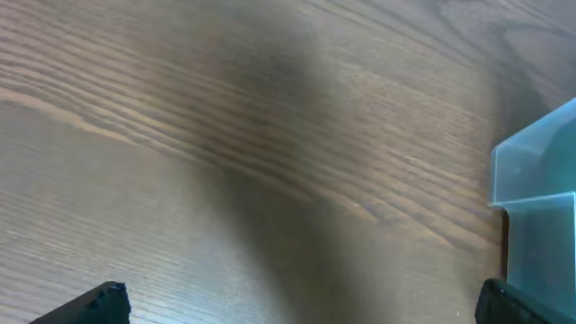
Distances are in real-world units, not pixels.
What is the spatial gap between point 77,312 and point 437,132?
35.0 centimetres

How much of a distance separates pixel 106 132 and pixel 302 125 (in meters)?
0.166

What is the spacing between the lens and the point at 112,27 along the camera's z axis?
329 mm

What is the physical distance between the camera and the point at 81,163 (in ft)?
0.963

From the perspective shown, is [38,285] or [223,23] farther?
[223,23]

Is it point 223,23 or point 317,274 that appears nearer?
point 317,274

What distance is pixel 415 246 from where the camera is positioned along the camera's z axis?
325 mm

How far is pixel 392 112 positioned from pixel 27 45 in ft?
1.075

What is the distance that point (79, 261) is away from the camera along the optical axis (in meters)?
0.275

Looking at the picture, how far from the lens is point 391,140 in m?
0.350

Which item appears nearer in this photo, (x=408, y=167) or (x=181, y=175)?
(x=181, y=175)

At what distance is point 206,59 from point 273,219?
15.8 centimetres

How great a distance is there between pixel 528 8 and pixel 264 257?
42.2 centimetres

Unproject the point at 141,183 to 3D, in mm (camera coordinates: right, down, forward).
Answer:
(-118, 17, 298)

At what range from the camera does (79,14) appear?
327 mm

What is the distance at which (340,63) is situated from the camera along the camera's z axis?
0.362m

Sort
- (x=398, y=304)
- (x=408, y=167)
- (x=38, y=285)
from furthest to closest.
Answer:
(x=408, y=167)
(x=398, y=304)
(x=38, y=285)

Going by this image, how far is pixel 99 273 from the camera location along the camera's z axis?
0.274 metres

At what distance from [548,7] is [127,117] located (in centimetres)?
49.1

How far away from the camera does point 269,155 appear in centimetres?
32.3

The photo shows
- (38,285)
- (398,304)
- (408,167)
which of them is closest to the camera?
(38,285)

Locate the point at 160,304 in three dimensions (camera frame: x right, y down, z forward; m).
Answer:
(-0.096, 0.108, 0.276)

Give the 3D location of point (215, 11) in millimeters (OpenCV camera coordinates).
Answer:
(-69, -143, 353)
